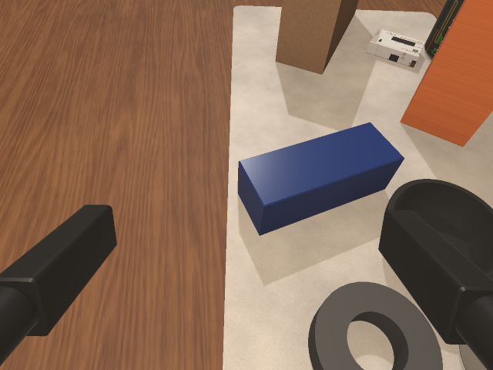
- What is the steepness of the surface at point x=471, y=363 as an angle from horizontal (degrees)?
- 90°
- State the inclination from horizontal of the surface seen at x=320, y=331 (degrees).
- 0°
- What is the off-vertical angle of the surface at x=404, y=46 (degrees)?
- 90°
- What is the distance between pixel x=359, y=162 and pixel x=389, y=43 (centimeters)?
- 22cm
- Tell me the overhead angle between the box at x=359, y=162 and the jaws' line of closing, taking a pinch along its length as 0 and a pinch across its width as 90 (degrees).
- 24°
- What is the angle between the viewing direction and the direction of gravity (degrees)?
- 37°
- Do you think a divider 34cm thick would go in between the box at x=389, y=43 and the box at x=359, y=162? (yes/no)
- no
